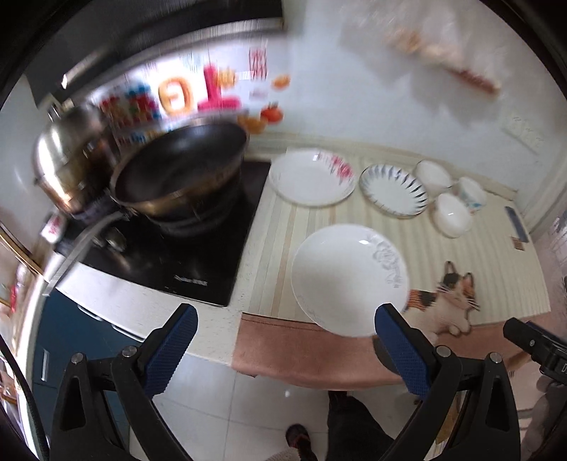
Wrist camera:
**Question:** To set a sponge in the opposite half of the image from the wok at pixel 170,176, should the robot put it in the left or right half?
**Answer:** Right

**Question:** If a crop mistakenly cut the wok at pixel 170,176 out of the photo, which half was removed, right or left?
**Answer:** Left

